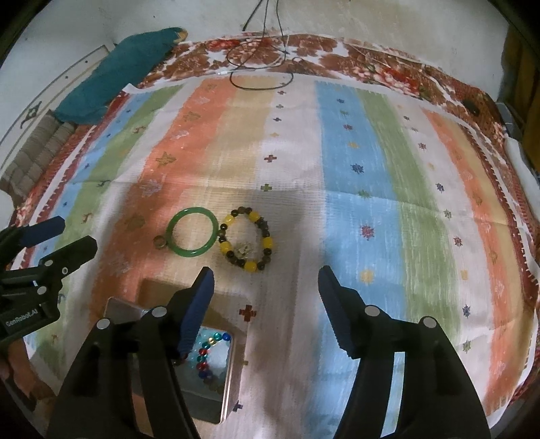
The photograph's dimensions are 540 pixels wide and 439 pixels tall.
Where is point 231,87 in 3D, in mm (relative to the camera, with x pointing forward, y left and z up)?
(450, 98, 342)

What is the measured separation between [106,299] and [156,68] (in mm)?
852

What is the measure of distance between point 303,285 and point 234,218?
12.4cm

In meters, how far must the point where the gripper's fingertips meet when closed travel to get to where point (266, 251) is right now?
0.117

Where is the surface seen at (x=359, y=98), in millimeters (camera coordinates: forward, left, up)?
(432, -232, 317)

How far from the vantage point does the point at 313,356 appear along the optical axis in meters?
0.184

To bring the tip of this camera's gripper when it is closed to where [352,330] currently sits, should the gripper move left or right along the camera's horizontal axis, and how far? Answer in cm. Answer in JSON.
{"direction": "right", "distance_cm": 3.1}

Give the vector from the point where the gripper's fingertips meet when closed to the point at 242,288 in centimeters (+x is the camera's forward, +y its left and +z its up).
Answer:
(10.1, 3.2, -4.1)

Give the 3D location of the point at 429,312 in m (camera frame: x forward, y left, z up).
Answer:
(0.195, -0.214, -0.122)

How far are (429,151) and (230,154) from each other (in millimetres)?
425

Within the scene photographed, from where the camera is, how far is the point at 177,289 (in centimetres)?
22.8

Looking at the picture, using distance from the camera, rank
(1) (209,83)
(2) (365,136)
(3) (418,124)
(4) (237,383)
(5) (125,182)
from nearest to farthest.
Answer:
(4) (237,383), (5) (125,182), (2) (365,136), (3) (418,124), (1) (209,83)

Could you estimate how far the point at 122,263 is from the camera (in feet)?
0.771

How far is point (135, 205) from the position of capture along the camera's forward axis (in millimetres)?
285

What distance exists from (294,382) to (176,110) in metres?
0.560

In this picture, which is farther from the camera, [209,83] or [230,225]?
[209,83]

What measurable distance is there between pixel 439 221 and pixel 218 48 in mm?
901

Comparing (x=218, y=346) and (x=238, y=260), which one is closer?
(x=218, y=346)

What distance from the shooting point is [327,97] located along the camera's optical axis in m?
0.424

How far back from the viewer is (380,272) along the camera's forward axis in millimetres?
230

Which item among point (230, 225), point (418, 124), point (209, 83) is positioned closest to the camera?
point (230, 225)

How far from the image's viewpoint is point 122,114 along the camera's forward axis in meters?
0.456

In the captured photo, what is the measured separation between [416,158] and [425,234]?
177 millimetres

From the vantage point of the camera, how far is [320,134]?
0.351 metres

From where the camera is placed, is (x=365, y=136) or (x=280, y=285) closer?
(x=280, y=285)

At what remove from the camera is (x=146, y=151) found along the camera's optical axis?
34.8cm

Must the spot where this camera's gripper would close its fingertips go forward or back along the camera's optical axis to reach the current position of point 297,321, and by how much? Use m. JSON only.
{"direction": "forward", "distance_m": 0.076}
